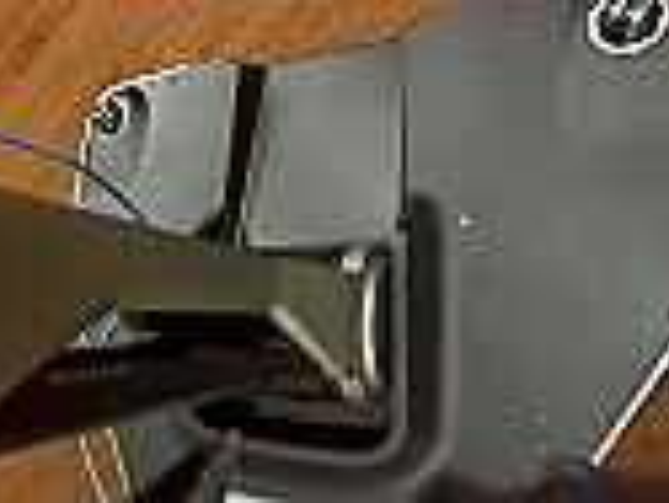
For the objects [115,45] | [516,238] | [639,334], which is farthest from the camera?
[115,45]

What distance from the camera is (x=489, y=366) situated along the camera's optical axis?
0.37 m

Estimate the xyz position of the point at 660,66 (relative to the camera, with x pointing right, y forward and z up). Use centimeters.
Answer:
(24.6, 37.8, 14.0)

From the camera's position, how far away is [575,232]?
1.235 ft

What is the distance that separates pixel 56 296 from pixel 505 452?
329 millimetres

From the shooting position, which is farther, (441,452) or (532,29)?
(532,29)

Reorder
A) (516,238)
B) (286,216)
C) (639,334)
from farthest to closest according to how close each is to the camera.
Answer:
(286,216) → (516,238) → (639,334)

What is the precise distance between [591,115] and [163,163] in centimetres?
42.2

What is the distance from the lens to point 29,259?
13.0 cm

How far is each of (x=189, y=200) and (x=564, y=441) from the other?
403 millimetres

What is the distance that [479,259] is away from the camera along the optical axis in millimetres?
391

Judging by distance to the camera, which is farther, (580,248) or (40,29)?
(40,29)

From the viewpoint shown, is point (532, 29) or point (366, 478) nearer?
point (366, 478)

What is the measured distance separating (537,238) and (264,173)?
0.28m

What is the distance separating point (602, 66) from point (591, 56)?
0.01 meters

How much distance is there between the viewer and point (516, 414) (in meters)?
0.36

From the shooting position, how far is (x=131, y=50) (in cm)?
93.5

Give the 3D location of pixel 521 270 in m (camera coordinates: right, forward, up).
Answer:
(0.144, 0.381, -0.014)

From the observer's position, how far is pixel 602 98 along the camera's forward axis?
0.39 m

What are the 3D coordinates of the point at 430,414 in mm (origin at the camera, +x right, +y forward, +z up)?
(73, 373, -125)

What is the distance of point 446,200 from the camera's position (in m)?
0.41

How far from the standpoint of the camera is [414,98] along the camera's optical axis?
0.45m

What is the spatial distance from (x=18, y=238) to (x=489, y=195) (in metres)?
0.35
